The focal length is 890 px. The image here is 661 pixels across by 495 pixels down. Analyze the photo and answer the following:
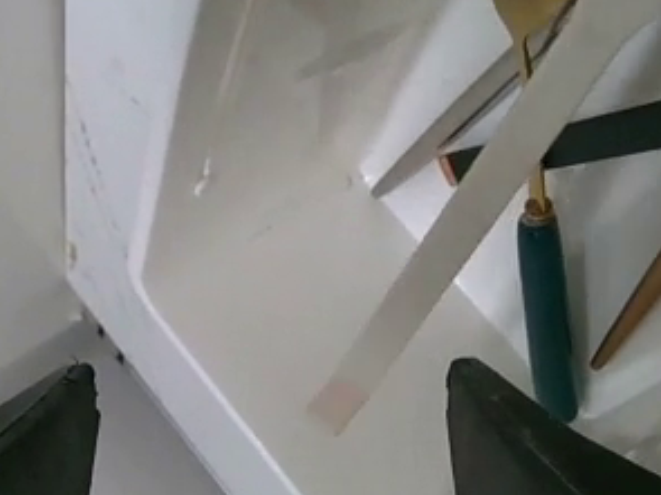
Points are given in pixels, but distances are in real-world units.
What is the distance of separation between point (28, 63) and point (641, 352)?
358 millimetres

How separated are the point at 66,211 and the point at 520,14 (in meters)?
0.461

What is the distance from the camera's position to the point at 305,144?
27.2 centimetres

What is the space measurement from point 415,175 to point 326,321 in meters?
0.056

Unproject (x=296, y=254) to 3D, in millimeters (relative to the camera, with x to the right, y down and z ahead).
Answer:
(-11, 2, 297)

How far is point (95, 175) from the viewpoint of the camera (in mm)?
534

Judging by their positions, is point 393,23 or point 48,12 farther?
point 48,12

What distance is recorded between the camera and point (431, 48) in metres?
0.259

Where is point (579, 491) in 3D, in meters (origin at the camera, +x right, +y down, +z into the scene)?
(0.024, 0.024, 0.087)

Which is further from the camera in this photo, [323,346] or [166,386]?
[166,386]

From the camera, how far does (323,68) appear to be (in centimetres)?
23.6

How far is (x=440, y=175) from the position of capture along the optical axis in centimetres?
28.5

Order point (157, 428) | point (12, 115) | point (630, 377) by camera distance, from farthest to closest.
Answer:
1. point (157, 428)
2. point (12, 115)
3. point (630, 377)

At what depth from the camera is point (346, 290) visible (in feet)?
0.973

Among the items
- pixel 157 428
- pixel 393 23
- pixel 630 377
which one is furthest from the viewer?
pixel 157 428

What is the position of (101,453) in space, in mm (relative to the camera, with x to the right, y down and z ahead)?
(-204, 184, 779)

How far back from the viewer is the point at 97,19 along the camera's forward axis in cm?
42.6

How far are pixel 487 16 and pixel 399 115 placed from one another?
5.3cm

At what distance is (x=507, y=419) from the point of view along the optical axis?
11.1 centimetres

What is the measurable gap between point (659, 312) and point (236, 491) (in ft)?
1.476

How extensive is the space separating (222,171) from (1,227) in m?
0.378

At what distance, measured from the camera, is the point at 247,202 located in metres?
0.276

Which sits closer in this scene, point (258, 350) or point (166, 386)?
point (258, 350)
